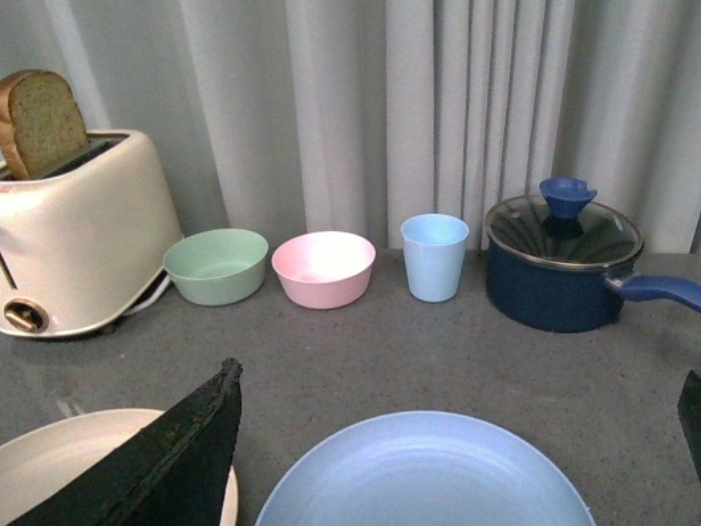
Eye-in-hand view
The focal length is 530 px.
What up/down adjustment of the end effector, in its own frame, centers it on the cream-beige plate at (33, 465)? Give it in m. 0.255 metres down
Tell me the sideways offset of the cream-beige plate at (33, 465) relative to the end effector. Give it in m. 0.292 metres left
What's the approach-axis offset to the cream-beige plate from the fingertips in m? 0.187 metres
